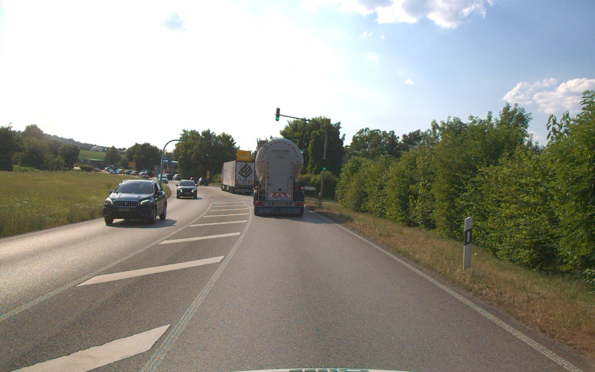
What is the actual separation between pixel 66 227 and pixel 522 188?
1395cm

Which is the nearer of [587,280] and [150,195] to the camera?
[587,280]

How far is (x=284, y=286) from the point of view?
25.0ft

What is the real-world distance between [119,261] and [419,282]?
5.65m

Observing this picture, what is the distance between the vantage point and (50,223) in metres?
17.1

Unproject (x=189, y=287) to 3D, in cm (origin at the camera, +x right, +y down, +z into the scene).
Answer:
(-167, 148, 744)

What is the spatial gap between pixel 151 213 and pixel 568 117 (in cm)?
1439

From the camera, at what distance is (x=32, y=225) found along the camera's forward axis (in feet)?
51.7

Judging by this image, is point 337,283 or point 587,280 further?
point 587,280

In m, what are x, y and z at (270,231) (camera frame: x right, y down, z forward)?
(-1.10, 1.56, 16.96)

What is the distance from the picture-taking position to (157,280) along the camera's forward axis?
8012mm

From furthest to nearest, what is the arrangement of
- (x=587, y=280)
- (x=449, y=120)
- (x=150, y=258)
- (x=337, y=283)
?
(x=449, y=120) → (x=150, y=258) → (x=587, y=280) → (x=337, y=283)

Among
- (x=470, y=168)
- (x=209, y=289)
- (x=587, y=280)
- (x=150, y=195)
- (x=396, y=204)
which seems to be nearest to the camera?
(x=209, y=289)

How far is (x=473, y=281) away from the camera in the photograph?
8.01 meters

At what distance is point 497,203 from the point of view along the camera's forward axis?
12.5 m

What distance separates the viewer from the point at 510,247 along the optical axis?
37.8 feet

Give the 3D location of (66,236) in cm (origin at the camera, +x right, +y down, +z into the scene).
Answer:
(-661, 141, 1401)

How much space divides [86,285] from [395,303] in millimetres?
4524

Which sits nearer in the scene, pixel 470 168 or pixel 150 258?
pixel 150 258

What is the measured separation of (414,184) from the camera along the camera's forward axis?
19.5 meters

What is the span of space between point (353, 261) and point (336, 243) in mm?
3179

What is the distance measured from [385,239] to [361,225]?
479cm

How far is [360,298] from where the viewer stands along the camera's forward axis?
22.6 ft
